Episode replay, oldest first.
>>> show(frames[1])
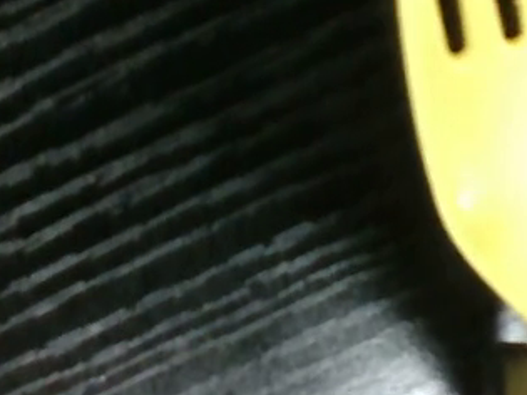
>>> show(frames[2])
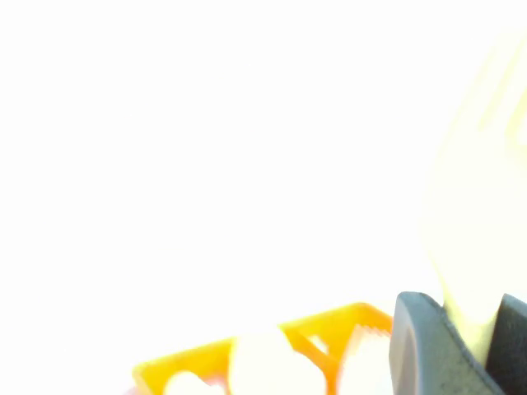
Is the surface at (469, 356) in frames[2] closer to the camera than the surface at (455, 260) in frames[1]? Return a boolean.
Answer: True
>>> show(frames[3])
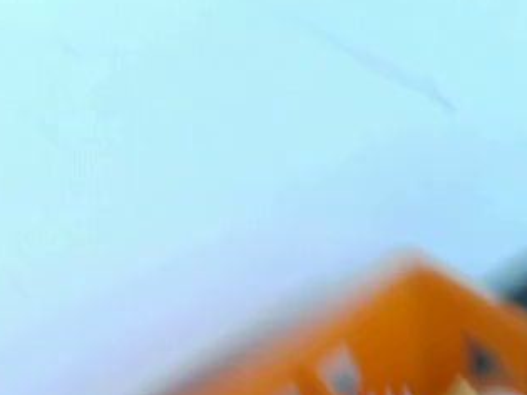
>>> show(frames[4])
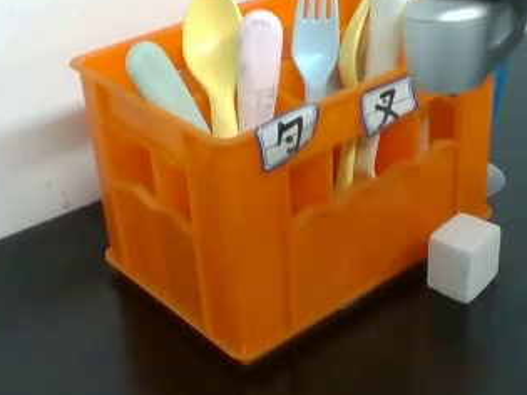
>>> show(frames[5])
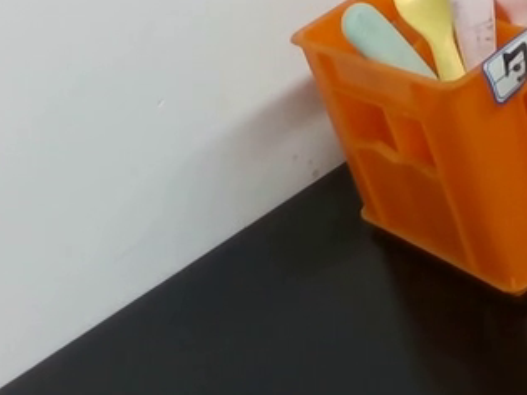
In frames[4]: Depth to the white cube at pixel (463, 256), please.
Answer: 542 mm.
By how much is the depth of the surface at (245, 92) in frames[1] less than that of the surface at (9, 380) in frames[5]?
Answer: 510 mm.
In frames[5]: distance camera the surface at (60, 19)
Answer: 575 mm.
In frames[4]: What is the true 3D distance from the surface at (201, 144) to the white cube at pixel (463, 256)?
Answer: 168 mm.
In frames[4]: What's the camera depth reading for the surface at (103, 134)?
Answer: 554 mm.
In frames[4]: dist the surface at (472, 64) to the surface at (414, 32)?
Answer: 19 mm.
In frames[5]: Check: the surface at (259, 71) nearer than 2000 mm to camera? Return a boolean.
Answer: True
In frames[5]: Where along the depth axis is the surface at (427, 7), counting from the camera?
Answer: 518 mm.
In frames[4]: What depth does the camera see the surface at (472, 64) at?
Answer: 281 mm.
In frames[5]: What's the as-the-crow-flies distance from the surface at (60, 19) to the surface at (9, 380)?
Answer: 223 mm.
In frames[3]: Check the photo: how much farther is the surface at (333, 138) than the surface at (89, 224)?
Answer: 65 mm.
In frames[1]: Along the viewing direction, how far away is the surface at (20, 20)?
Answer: 119 mm.
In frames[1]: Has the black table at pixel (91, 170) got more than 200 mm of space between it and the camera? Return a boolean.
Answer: False
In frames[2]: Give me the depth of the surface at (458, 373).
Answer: 79 mm.
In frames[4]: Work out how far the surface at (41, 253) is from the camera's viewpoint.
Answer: 633 mm.
